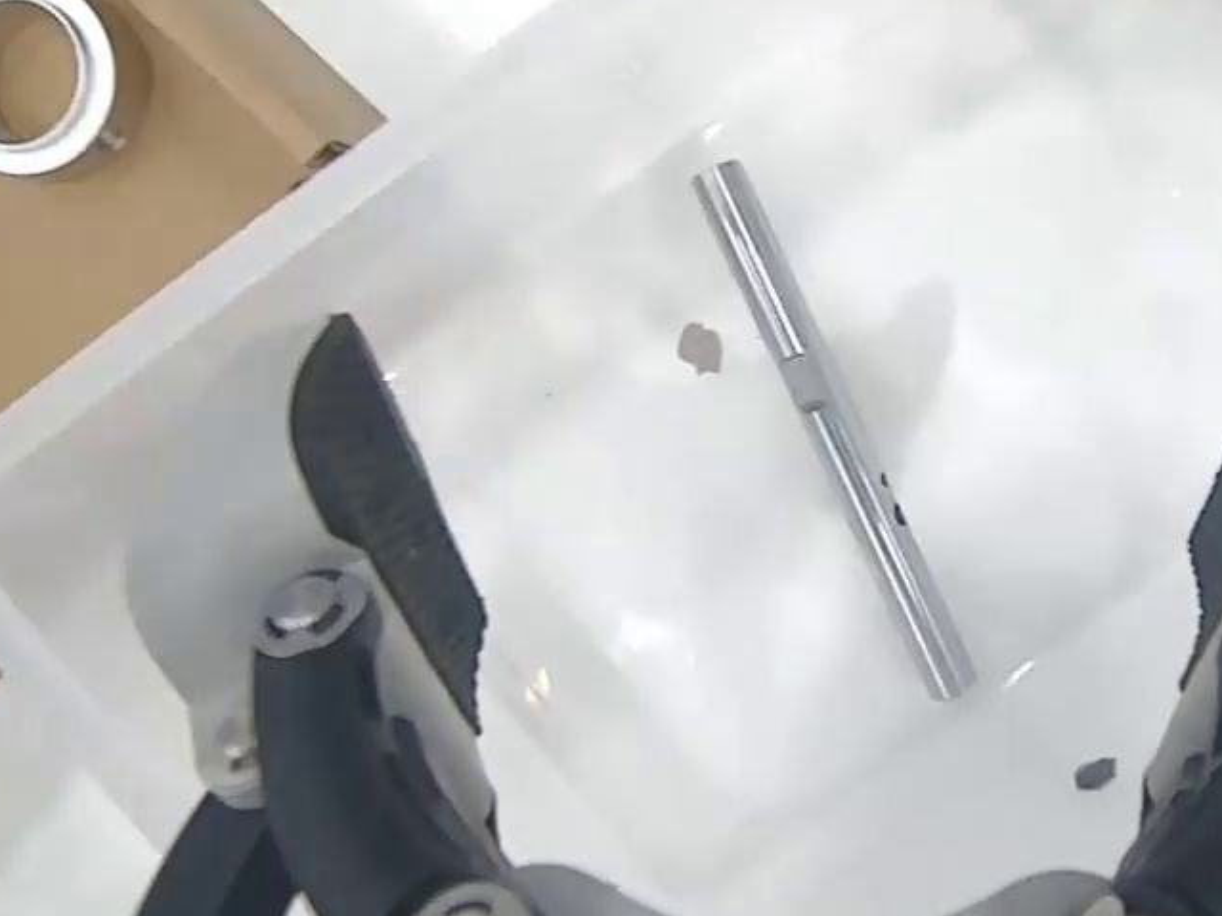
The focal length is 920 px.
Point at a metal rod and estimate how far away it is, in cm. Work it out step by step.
Location: (830, 433)
Edge pixels: (711, 163), (957, 696)
Span in the image = sqrt((957 - 711)**2 + (696 - 163)**2) = 587 px
Real span ~ 15.8 cm
Distance = focal length * real span / span in the image = 920 * 15.8 / 587 = 24.8 cm
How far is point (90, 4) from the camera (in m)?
0.225
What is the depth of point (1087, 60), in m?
0.244
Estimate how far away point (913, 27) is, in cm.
24.1
